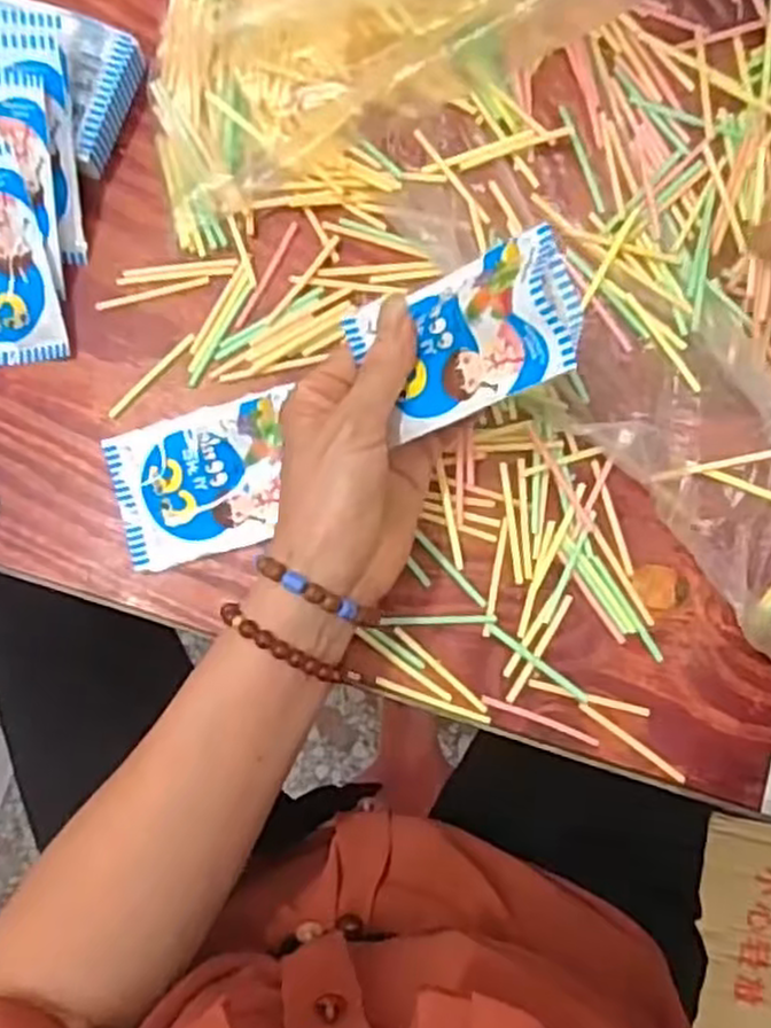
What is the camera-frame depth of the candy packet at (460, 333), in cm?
34.9
